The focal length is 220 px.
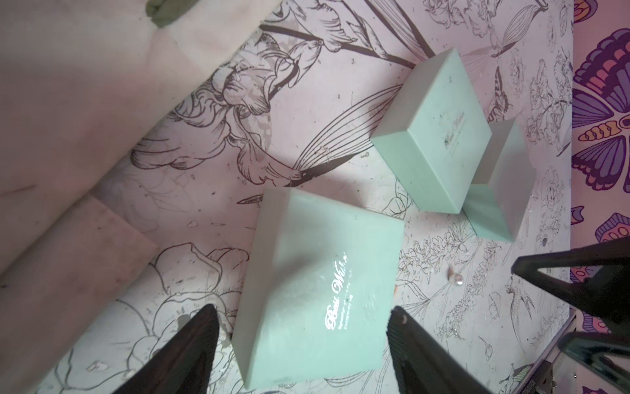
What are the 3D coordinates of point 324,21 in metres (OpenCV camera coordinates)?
(0.015, -0.115, 0.157)

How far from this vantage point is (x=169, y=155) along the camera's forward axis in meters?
0.11

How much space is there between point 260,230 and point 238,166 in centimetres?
3.8

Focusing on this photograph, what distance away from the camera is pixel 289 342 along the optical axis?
0.11 metres

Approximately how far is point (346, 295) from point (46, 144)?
5.95 inches

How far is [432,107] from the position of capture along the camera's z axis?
16.5 centimetres

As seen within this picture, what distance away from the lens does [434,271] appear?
0.23 m

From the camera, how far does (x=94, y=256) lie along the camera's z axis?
95mm

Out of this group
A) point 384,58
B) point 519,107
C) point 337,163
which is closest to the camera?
point 337,163

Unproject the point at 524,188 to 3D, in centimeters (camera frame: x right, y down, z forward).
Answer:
(25.2, -0.6, 25.1)

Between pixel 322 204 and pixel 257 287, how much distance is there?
0.175ft

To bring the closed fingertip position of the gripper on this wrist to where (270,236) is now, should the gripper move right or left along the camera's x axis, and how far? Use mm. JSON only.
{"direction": "left", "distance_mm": 18}

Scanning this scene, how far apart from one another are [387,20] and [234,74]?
0.480 feet

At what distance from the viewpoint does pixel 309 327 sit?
0.12 metres

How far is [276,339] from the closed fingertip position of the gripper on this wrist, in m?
0.03

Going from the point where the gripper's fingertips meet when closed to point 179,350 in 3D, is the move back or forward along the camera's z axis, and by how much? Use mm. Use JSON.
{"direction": "back", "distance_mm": 26}

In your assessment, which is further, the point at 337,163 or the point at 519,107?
the point at 519,107

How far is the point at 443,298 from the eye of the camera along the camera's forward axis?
9.54 inches

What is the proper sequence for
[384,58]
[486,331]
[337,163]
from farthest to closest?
[486,331]
[384,58]
[337,163]

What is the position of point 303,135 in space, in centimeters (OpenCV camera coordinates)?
(-0.1, -3.7, 15.1)

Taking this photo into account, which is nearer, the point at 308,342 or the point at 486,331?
the point at 308,342

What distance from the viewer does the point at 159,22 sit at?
3.98 inches

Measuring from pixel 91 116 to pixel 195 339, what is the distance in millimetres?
94

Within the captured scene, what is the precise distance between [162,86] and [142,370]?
0.347ft

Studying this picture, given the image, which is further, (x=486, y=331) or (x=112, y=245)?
(x=486, y=331)

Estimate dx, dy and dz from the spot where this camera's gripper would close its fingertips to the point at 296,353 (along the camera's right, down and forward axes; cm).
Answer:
(-0.4, 2.7, 1.9)

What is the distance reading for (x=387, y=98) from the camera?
0.626ft
